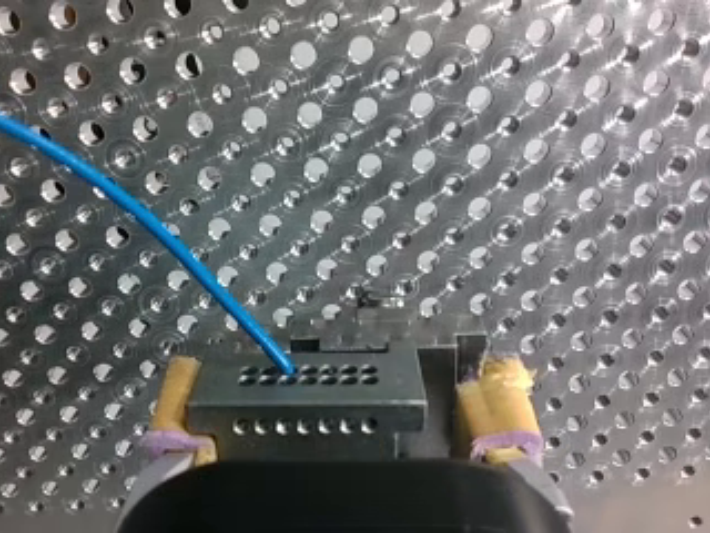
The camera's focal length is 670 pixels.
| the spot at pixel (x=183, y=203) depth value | 294 mm |
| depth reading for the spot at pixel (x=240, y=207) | 294 mm |
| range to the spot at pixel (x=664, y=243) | 295 mm |
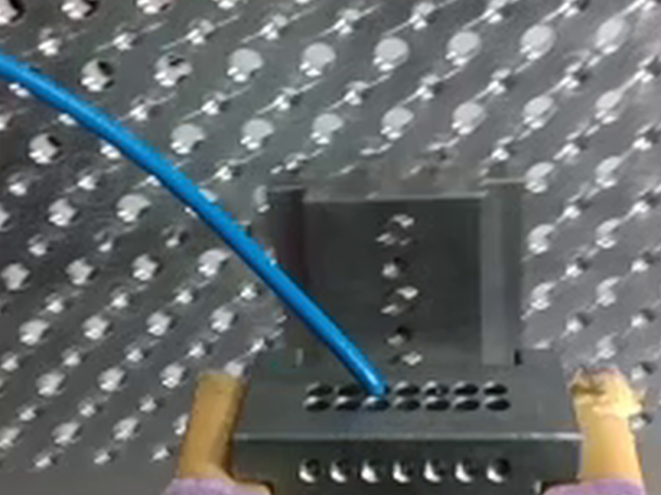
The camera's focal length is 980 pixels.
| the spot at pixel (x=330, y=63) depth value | 310 mm |
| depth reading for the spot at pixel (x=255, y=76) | 314 mm |
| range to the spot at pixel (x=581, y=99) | 308 mm |
